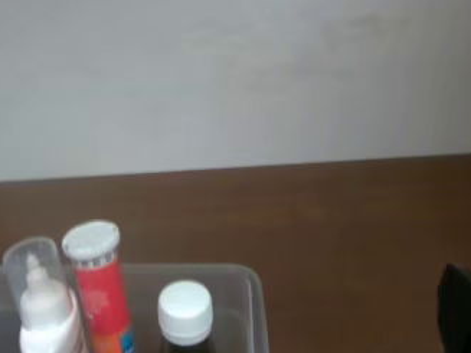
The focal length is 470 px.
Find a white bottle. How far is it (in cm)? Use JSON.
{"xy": [52, 340], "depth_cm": 25.7}
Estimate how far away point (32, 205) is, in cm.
61.3
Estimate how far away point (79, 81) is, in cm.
63.6
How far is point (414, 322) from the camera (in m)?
0.370
